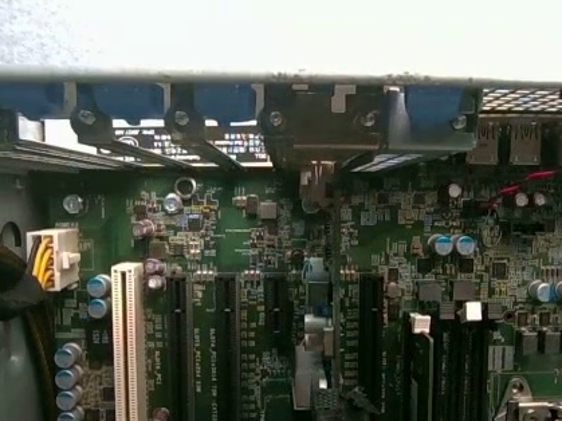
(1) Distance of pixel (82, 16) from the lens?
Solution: 7.6 centimetres.
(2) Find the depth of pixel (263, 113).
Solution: 11.5 centimetres.
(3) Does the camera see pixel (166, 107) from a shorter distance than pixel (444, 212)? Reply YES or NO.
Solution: YES.
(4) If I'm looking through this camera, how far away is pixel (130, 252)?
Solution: 22.8 centimetres.
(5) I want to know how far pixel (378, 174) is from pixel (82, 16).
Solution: 16.5 centimetres.
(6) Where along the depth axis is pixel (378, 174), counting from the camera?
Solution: 22.6 centimetres.
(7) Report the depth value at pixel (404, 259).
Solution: 22.7 centimetres.
